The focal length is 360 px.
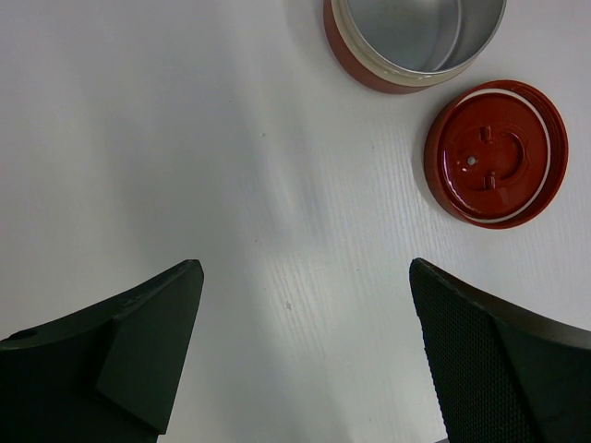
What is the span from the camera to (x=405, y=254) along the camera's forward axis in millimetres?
297

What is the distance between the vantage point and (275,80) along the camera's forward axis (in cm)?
26.7

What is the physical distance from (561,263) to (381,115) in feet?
0.70

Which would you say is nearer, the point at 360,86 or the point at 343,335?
the point at 360,86

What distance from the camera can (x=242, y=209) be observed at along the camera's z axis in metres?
0.27

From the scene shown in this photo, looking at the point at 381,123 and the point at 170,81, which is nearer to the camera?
the point at 170,81

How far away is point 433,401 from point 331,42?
1.016 feet

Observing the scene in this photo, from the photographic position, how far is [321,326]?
0.962 ft

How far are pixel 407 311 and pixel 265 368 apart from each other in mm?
127

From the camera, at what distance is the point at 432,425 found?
31.9 cm

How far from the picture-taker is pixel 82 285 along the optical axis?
262mm

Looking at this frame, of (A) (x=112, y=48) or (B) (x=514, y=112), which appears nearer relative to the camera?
(A) (x=112, y=48)

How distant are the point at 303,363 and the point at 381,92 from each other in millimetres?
225

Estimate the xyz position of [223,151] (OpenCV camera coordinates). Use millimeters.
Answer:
(-57, -52, 267)

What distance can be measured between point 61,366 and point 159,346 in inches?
1.74

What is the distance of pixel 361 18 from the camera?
0.27 m

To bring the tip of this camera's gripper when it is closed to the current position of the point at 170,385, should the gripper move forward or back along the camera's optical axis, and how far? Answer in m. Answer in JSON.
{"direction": "back", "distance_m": 0.032}

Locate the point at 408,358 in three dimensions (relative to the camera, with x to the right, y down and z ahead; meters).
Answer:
(0.093, 0.117, 0.308)

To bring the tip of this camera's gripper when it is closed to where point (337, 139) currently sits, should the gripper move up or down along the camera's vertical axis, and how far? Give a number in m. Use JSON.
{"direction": "up", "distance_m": 0.083}

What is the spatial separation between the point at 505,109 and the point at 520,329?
0.880 feet

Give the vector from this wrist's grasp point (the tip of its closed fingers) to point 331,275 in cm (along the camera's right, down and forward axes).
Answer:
(2.4, 2.4, 14.1)

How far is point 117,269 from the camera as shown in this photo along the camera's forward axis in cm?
26.5

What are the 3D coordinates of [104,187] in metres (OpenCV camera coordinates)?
(-0.141, -0.025, 0.258)

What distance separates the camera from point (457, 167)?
28.9 cm

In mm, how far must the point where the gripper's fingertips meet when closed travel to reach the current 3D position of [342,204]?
143
